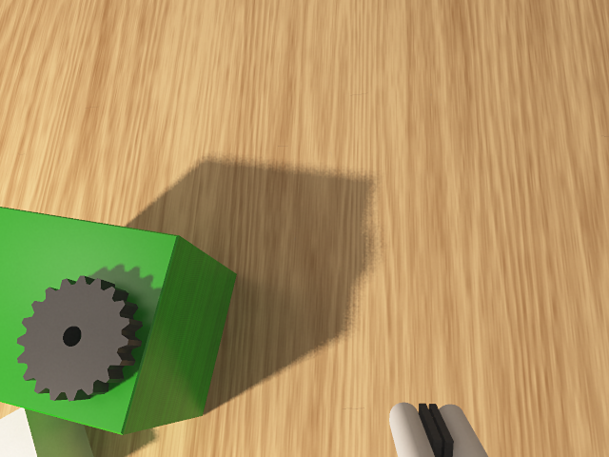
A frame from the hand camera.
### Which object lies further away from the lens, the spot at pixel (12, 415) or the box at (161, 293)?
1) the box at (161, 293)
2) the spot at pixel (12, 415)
2)

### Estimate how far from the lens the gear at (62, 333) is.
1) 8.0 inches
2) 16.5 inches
1)

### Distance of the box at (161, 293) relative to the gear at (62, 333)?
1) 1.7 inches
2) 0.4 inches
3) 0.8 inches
1)

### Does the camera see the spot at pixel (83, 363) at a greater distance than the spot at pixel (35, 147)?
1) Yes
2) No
2)

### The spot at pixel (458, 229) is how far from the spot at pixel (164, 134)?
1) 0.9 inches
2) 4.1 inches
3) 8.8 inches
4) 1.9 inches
3)

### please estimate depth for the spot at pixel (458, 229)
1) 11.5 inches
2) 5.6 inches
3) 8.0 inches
1)

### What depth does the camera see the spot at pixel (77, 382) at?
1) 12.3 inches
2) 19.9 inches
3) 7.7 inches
3)

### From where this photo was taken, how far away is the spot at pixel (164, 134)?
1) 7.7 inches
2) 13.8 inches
2)

